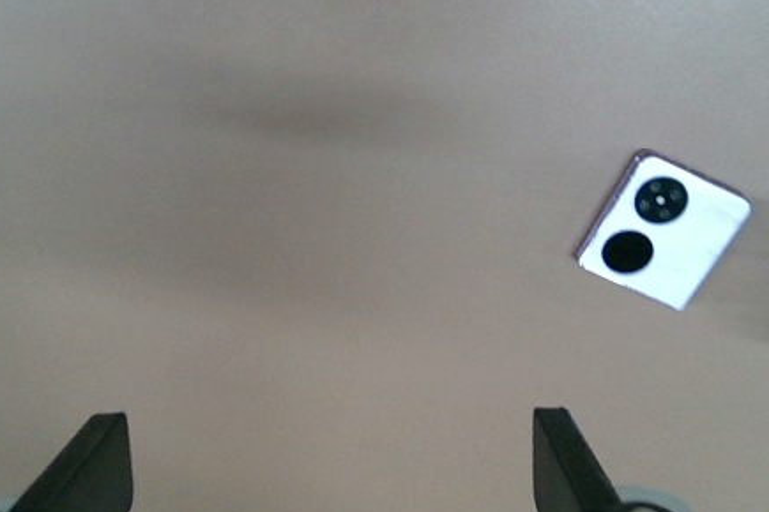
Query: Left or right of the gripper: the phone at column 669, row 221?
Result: Pretty sure it's right.
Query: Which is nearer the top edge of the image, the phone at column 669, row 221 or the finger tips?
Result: The phone at column 669, row 221 is closer to the top edge than the finger tips.
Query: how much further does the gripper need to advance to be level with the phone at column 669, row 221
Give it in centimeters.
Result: That'd be 26.9 centimeters.
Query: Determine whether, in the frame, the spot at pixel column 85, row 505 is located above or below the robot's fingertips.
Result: The spot at pixel column 85, row 505 appears below the robot's fingertips in the frame.
